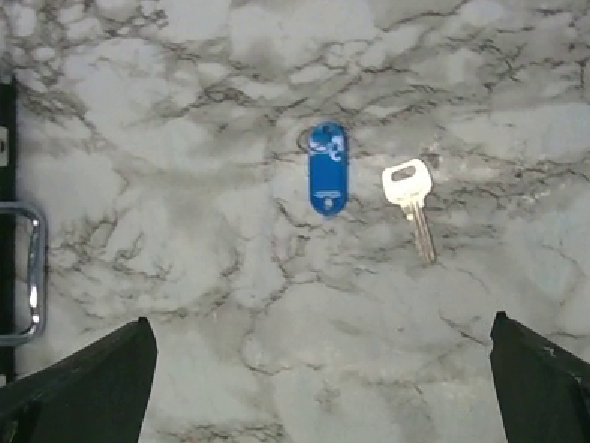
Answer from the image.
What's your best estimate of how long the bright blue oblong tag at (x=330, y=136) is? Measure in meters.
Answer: about 0.049 m
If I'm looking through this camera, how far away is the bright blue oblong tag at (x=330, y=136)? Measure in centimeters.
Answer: about 31.4 cm
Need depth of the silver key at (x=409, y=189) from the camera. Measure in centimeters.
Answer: about 29.8 cm
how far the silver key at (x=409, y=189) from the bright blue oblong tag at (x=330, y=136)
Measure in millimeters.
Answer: about 53 mm
